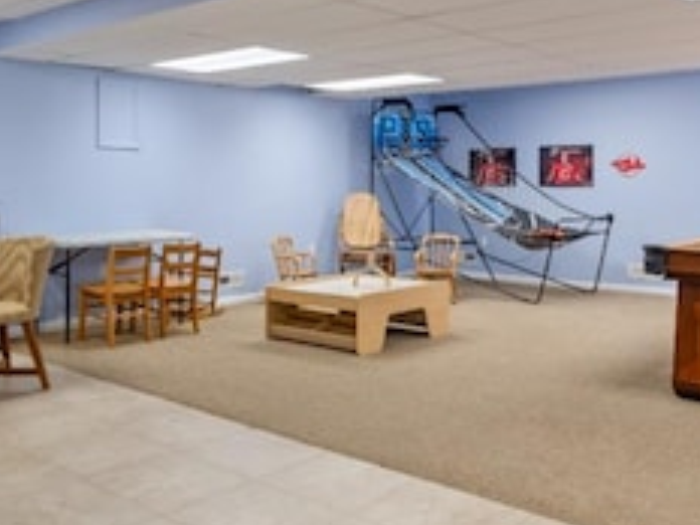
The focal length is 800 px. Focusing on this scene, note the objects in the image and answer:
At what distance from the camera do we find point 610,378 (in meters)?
5.42

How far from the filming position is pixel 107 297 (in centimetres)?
588

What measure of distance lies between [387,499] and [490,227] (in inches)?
259

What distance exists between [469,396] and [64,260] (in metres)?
3.76

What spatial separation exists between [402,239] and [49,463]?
7.86 metres

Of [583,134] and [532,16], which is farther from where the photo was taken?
[583,134]

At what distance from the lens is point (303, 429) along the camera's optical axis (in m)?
4.16

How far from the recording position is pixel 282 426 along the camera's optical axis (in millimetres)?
4200

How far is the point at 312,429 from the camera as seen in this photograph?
4.17m

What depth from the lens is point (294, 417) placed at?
4359 millimetres

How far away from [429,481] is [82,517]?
56.2 inches

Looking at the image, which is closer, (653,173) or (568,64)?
(568,64)

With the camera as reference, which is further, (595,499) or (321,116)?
(321,116)

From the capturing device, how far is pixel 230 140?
8615 millimetres

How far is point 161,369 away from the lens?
536 centimetres

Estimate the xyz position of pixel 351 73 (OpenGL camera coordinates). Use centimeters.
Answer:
(-2, 195, -801)

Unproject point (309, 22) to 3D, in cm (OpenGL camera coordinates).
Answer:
(-29, 163, -524)

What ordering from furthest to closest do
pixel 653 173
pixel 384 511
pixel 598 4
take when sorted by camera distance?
pixel 653 173
pixel 598 4
pixel 384 511

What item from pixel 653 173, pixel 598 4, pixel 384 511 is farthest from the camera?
pixel 653 173

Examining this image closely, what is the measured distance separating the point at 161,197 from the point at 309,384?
11.5 ft

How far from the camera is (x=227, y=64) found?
23.4 ft

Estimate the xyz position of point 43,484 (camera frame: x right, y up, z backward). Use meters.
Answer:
(-1.29, -0.91, -3.30)

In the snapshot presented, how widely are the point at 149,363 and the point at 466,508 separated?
115 inches
